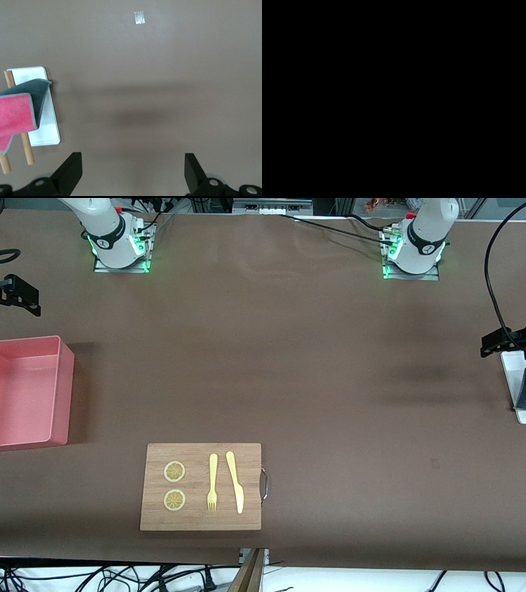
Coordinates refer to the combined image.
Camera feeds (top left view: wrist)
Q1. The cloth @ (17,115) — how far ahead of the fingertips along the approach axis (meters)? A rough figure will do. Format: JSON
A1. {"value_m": 0.23}

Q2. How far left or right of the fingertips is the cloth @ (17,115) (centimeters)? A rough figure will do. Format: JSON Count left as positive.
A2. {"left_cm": 28}

